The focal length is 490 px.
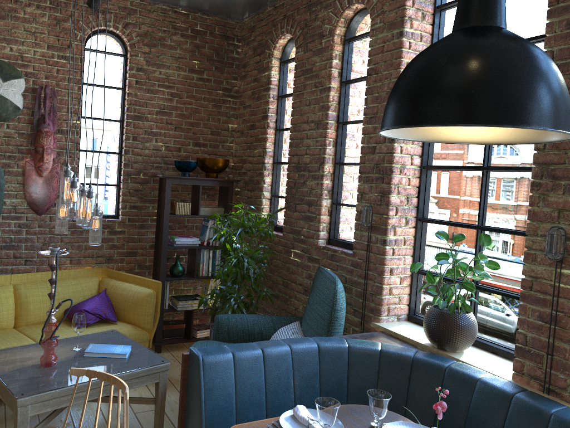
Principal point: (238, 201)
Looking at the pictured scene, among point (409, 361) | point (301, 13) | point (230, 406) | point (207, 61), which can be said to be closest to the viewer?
point (230, 406)

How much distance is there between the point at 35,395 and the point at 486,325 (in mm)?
2497

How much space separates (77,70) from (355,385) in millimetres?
3514

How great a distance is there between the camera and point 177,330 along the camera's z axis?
15.6 ft

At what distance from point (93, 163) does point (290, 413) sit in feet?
10.7

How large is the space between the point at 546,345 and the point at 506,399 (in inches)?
12.0

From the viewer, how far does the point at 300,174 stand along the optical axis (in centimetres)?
402

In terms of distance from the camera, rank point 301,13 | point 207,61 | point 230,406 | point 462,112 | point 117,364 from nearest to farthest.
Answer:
1. point 462,112
2. point 230,406
3. point 117,364
4. point 301,13
5. point 207,61

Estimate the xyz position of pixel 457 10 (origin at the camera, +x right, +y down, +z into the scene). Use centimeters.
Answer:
(65, -56, 145)

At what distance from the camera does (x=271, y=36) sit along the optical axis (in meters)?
4.52

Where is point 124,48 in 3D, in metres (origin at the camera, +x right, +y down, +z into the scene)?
(-1.09, -1.46, 4.68)

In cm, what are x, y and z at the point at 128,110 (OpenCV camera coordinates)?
(-104, -86, 466)

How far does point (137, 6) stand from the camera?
4.62 meters

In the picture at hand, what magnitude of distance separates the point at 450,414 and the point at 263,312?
2257 millimetres

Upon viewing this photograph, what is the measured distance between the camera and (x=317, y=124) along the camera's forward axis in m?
3.83

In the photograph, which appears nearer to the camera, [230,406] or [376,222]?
[230,406]

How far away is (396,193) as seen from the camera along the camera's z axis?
3132 mm

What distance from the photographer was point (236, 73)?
202 inches

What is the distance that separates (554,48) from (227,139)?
10.8 feet

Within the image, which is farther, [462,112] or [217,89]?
[217,89]

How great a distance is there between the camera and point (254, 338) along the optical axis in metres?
3.58

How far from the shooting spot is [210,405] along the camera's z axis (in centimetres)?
234

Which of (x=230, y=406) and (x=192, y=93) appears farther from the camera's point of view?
(x=192, y=93)
